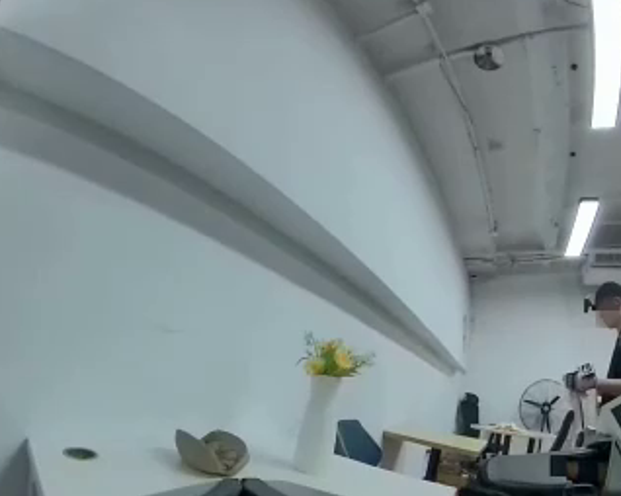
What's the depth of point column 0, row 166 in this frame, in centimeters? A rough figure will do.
about 41 centimeters
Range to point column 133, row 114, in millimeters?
about 601 millimeters
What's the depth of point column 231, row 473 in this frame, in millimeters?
about 437 millimeters
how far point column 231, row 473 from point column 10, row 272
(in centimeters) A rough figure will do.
about 60 centimeters
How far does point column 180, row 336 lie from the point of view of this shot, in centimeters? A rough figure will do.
about 69 centimeters
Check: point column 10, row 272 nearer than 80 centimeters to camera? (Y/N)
Y
